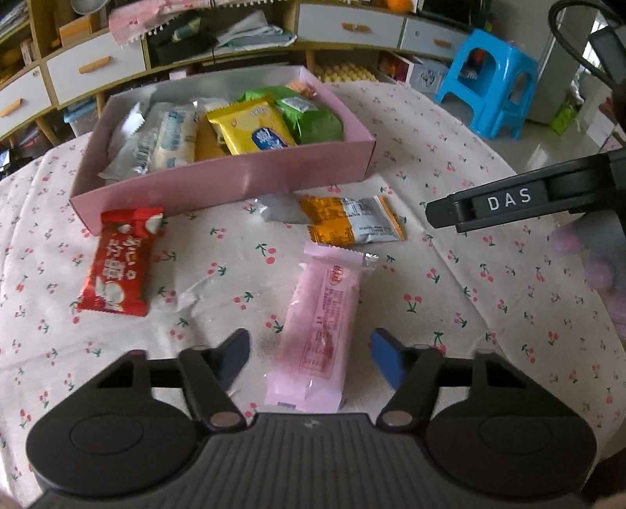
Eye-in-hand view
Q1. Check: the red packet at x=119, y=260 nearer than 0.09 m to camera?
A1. No

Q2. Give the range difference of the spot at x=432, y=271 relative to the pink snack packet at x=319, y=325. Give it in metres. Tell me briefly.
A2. Roughly 0.062 m farther from the camera.

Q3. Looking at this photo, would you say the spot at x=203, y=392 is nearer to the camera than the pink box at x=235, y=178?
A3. Yes

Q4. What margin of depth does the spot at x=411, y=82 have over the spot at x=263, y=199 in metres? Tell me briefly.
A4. Roughly 0.897 m farther from the camera.

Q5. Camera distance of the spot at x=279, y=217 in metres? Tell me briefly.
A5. Roughly 0.193 m from the viewpoint.

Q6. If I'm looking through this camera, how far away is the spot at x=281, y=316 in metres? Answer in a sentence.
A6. It's roughly 0.176 m from the lens.

